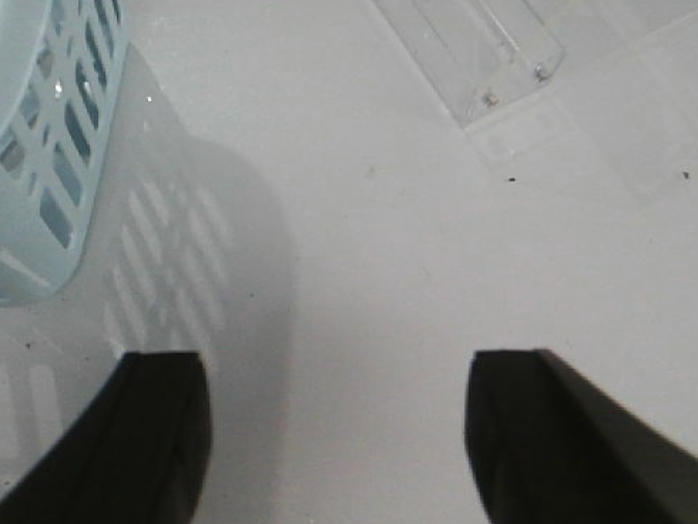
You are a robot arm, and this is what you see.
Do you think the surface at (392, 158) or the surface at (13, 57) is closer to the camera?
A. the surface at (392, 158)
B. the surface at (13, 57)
B.
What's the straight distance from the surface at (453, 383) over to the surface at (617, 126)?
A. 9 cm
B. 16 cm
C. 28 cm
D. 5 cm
B.
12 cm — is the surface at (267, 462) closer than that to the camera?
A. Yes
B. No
B.
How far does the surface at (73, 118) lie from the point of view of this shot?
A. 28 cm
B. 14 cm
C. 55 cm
A.
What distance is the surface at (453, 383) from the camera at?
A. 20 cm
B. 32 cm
B.
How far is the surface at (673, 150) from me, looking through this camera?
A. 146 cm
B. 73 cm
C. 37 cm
C.
